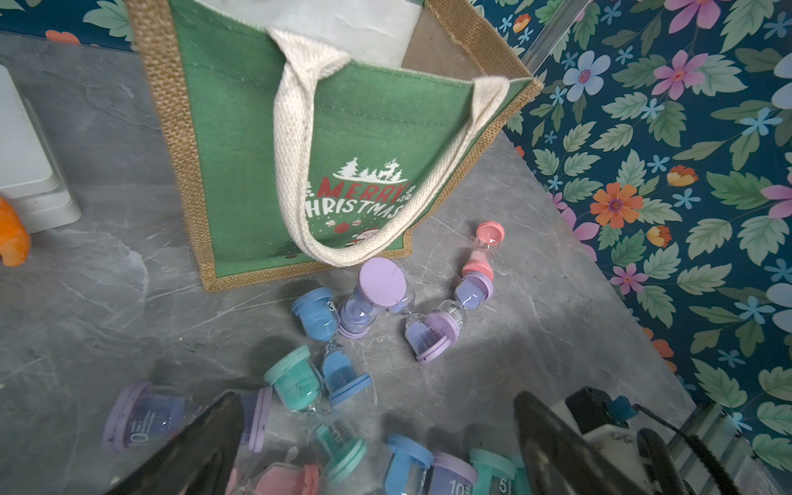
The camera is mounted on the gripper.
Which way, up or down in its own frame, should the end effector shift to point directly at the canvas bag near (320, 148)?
up
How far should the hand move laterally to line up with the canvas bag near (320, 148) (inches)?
left: 1.6
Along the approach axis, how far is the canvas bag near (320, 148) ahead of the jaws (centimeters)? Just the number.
12.0
